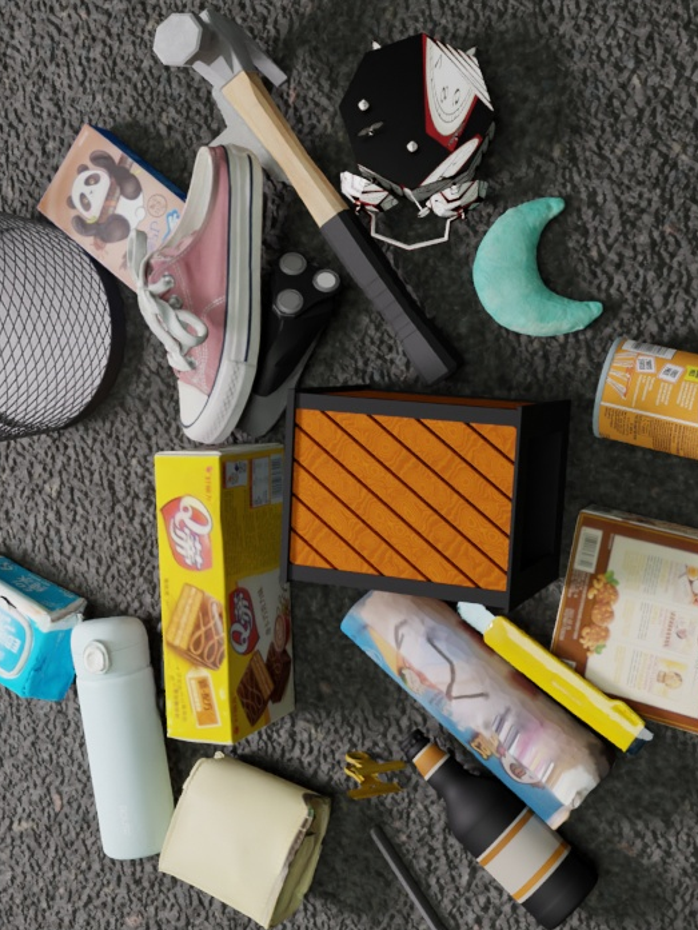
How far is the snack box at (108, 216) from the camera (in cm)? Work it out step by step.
Opposite edges: (61, 163), (160, 244)
Real span parallel to the image plane ≈ 10.8 cm
Apparent span = √((160 - 61)² + (244 - 163)²) = 128 px
Focal length ≈ 1220 px
Depth = focal length × real span / apparent span = 1220 × 10.8 / 128 = 102.9 cm
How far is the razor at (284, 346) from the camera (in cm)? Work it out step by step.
Opposite edges: (314, 262), (241, 432)
Real span parallel to the image plane ≈ 15.0 cm
Apparent span = √((314 - 241)² + (432 - 262)²) = 185 px
Depth = focal length × real span / apparent span = 1220 × 15.0 / 185 = 98.9 cm
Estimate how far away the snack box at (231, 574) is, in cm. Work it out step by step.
Opposite edges: (218, 448), (231, 744)
Real span parallel to the image plane ≈ 24.0 cm
Apparent span = √((231 - 218)² + (744 - 448)²) = 296 px
Depth = focal length × real span / apparent span = 1220 × 24.0 / 296 = 98.9 cm
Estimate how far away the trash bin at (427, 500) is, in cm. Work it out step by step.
Opposite edges: (285, 498), (565, 498)
Real span parallel to the image plane ≈ 20.7 cm
Apparent span = 565 - 285 = 280 px
Depth = focal length × real span / apparent span = 1220 × 20.7 / 280 = 90.2 cm
